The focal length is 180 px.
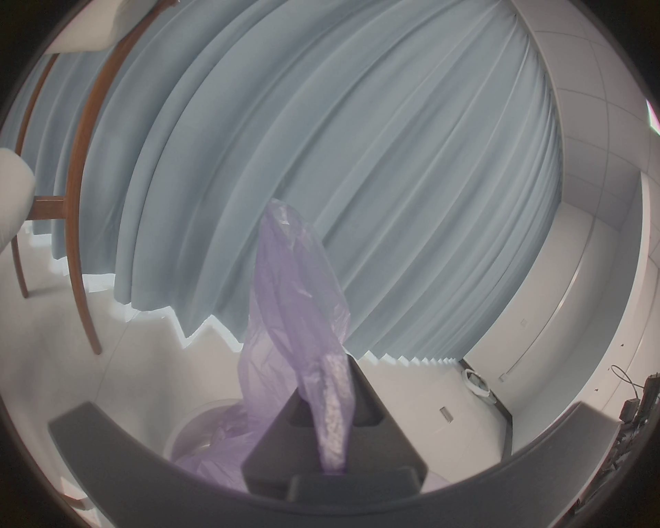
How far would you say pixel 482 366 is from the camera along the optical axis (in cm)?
151.6

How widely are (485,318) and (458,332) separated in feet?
1.558

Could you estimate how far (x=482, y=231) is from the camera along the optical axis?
724 mm

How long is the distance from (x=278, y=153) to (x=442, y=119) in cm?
50.5

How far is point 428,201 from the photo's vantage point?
0.546 metres

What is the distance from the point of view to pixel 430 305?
844 millimetres

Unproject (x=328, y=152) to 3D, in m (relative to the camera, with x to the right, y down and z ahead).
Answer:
(-0.005, -0.264, 0.375)

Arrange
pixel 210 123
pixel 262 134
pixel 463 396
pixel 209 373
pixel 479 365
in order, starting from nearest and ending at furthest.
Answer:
1. pixel 210 123
2. pixel 262 134
3. pixel 209 373
4. pixel 463 396
5. pixel 479 365

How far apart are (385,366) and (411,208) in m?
0.884

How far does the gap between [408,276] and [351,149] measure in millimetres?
543

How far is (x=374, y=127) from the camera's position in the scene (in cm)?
34.6

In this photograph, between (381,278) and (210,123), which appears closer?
(210,123)

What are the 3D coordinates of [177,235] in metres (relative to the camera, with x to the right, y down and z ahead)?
(-0.397, -0.077, 0.370)

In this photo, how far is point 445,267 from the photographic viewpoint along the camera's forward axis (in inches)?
29.86

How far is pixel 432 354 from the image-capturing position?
123.3 cm

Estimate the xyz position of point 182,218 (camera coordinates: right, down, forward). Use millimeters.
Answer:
(-370, -117, 356)

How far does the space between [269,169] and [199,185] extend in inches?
7.11

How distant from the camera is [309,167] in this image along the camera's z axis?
38.6cm

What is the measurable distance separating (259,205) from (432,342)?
1.327 meters

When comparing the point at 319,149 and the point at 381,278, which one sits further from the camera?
the point at 381,278

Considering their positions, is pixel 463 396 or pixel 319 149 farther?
pixel 463 396

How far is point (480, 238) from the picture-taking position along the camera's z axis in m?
0.741

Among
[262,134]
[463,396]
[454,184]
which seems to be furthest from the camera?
[463,396]
